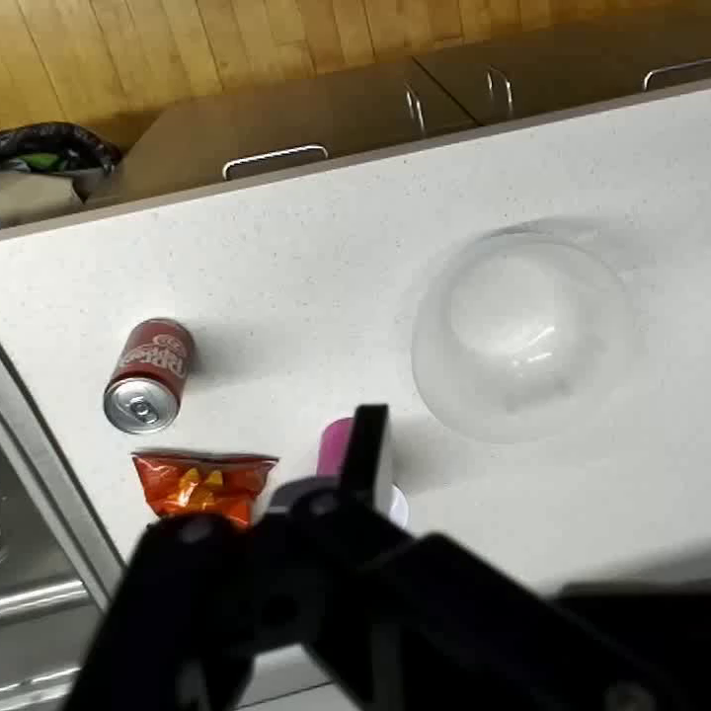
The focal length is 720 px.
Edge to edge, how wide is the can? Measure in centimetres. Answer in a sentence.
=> I'd say 5.2 centimetres.
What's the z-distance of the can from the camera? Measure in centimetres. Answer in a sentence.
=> The can sits about 57.1 centimetres away.
